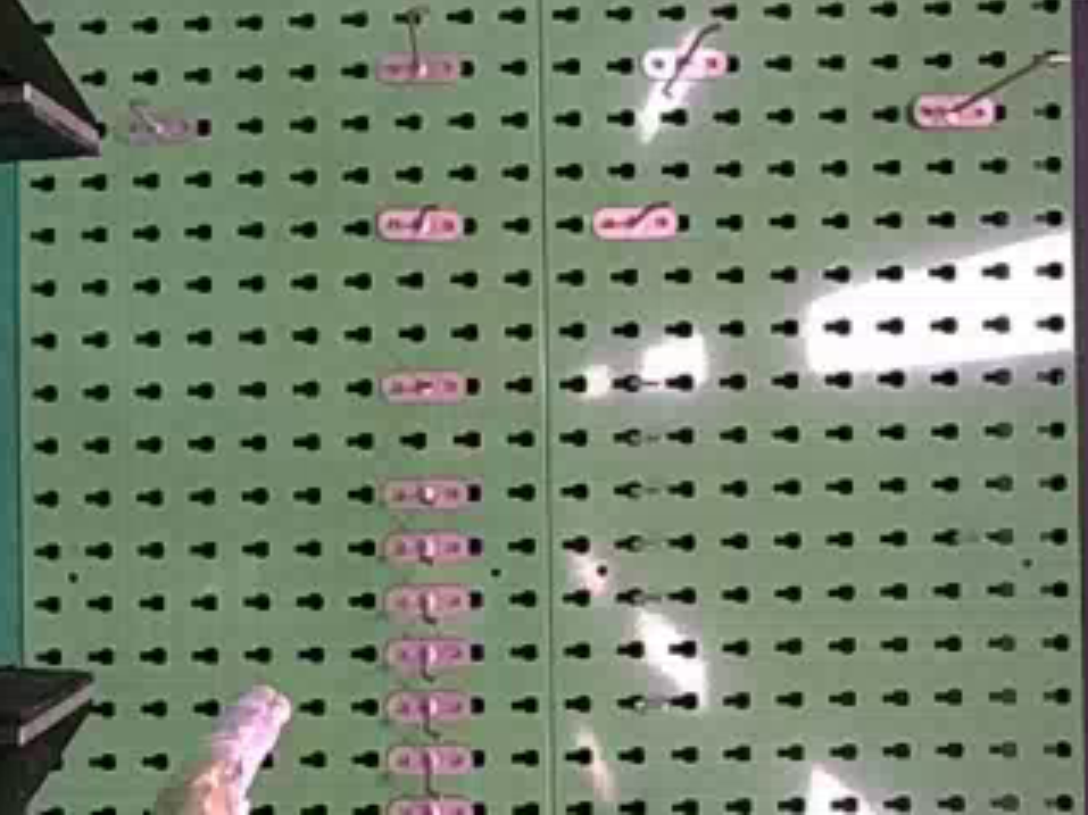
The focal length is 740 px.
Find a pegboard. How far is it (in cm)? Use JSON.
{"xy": [748, 438], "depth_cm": 68.8}
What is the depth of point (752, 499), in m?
0.688
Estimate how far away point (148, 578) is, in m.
0.693
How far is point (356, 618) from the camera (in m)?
0.691
